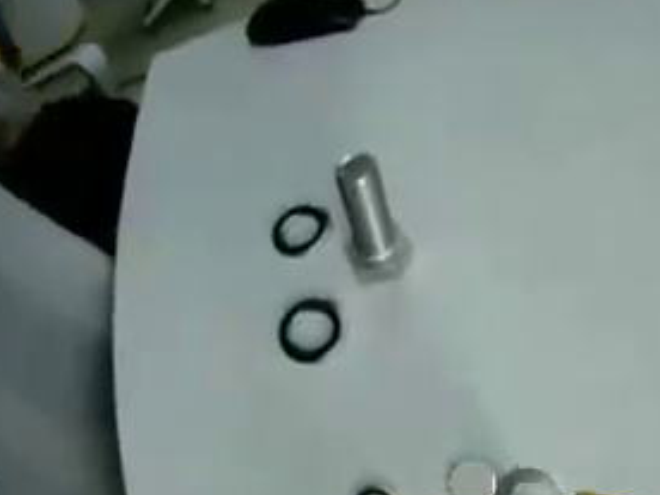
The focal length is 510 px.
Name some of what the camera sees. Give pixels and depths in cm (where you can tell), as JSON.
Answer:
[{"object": "pale ring", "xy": [477, 479]}, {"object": "threaded stud", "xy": [367, 214], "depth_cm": 22.7}]

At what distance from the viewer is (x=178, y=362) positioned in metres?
0.265

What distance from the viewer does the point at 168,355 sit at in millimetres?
270

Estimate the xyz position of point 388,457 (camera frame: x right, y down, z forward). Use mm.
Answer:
(21, 89, 204)

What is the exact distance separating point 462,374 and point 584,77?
0.243 metres

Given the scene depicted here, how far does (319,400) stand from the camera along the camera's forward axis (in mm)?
229

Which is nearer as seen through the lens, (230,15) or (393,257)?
(393,257)

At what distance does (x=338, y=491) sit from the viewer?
0.201m

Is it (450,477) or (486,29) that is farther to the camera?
(486,29)

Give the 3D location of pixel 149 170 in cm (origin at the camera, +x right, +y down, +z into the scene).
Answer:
(-14.4, -5.8, 37.6)

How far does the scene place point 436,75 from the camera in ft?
1.164

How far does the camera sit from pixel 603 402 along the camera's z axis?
0.188 m

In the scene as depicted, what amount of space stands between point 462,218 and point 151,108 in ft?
1.031

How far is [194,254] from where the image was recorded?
30.8 cm

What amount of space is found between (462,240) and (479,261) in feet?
0.054

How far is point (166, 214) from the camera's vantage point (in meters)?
0.339

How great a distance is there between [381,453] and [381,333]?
0.191 feet

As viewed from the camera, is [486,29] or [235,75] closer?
[486,29]
